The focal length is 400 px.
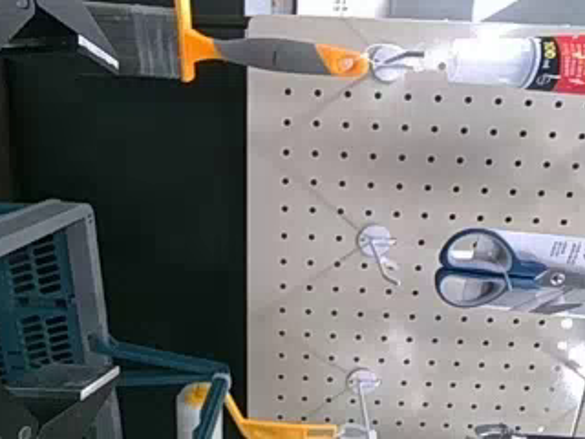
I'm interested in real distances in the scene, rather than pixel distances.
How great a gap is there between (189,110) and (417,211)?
0.257 m

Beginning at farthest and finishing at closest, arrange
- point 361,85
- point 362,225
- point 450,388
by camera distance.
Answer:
1. point 450,388
2. point 362,225
3. point 361,85

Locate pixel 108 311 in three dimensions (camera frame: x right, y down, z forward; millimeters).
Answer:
(-216, 110, 477)

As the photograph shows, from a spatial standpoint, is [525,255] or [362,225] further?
[362,225]

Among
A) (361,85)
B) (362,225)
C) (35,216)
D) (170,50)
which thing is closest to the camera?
(35,216)

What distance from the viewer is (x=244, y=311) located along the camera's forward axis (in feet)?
1.531

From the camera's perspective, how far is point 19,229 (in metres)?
0.264

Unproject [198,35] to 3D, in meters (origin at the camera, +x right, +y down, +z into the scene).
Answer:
(-0.070, -0.138, 0.301)

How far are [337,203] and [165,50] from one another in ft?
0.681

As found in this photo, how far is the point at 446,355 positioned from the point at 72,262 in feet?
1.284

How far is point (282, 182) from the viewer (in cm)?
40.7

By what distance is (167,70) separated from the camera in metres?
0.315

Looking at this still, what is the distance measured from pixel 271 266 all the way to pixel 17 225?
0.759 feet

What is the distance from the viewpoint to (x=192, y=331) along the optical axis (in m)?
0.478

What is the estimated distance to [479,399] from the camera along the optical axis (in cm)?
45.3

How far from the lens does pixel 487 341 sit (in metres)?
0.433

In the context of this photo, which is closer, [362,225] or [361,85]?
[361,85]

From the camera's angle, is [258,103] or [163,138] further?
[163,138]

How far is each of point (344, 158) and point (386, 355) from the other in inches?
9.08

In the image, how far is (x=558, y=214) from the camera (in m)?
0.391

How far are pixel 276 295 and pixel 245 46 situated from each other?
0.256m

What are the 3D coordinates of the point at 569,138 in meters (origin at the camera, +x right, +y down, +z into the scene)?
(0.270, -0.079, 0.371)

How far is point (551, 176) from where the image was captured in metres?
0.382
